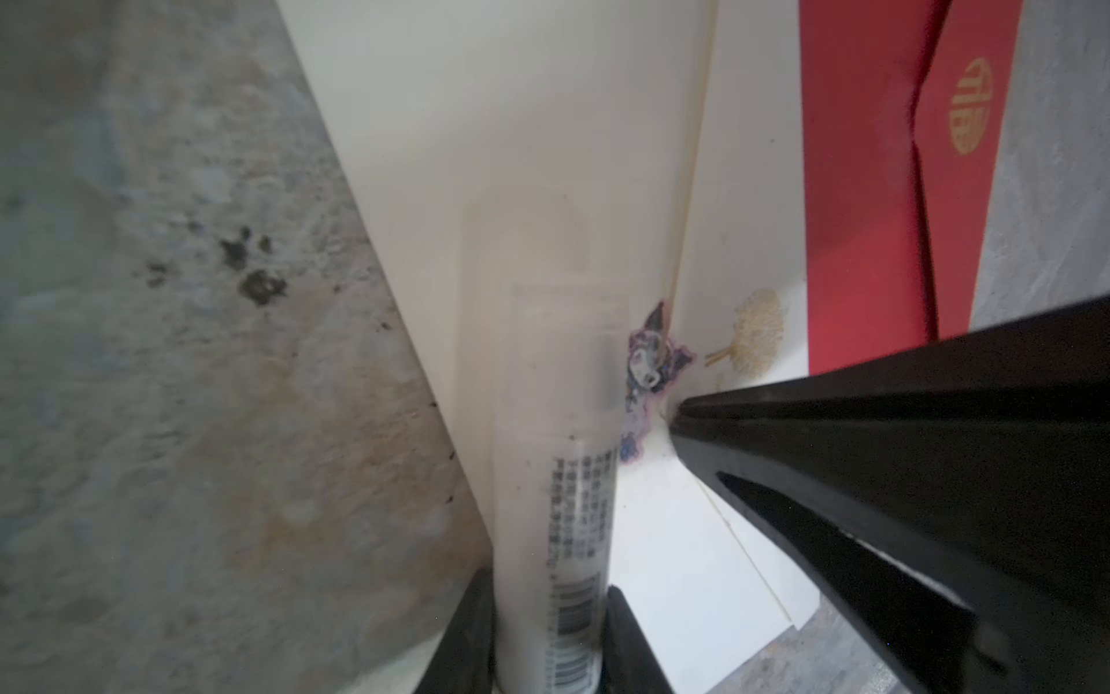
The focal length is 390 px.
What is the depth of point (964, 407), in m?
0.057
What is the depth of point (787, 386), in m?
0.081
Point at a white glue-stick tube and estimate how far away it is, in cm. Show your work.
Location: (533, 605)
Edges: (495, 481), (615, 490)
Apparent size = √((615 - 495)² + (490 - 481)²) = 120 px
Real size ≈ 2.2 cm
Distance = focal length × real size / apparent size = 390 × 2.2 / 120 = 7.2 cm
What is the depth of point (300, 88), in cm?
6.2
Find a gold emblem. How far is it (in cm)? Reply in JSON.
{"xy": [969, 114], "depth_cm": 12.7}
